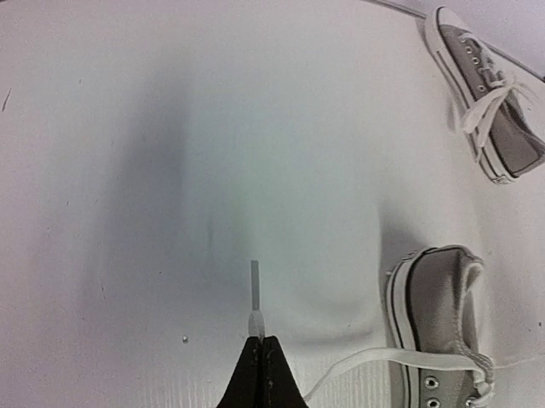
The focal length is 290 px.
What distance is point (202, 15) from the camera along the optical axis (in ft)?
0.81

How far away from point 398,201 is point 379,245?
43mm

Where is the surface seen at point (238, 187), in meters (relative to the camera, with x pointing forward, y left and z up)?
(0.199, 0.019, 0.008)

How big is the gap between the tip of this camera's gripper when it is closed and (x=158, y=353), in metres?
0.10

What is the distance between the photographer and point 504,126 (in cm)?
22.0

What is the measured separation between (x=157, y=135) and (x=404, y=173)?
0.663ft

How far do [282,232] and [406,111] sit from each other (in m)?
0.18

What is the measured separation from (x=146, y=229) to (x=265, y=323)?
0.10 m

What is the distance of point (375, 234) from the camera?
0.677ft

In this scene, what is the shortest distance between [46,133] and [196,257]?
0.16 metres

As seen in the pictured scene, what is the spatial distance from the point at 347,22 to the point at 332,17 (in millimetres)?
19

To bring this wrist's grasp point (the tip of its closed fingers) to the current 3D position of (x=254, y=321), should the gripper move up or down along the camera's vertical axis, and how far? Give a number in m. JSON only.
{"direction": "down", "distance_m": 0.027}

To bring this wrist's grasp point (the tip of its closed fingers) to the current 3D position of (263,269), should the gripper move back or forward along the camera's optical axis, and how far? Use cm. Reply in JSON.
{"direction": "forward", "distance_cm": 9.1}

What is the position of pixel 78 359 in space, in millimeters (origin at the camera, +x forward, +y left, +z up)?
(144, 123, -106)

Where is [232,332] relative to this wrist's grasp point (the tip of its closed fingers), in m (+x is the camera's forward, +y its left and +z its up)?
(0.075, 0.021, -0.033)

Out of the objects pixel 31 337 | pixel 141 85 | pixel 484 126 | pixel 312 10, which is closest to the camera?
pixel 31 337

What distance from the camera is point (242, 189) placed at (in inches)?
7.84

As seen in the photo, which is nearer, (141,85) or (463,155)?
(141,85)

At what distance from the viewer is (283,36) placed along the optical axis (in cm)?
25.4

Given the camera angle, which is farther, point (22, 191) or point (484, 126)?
point (484, 126)

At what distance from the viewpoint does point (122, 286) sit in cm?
16.5

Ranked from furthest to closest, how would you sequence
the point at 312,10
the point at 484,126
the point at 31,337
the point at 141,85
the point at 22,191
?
the point at 312,10 > the point at 484,126 > the point at 141,85 > the point at 22,191 > the point at 31,337

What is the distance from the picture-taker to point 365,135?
233mm

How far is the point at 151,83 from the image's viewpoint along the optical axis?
214mm

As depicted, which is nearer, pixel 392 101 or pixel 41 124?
pixel 41 124

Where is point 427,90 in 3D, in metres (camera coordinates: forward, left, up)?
(0.270, -0.180, 0.120)

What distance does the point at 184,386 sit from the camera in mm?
152
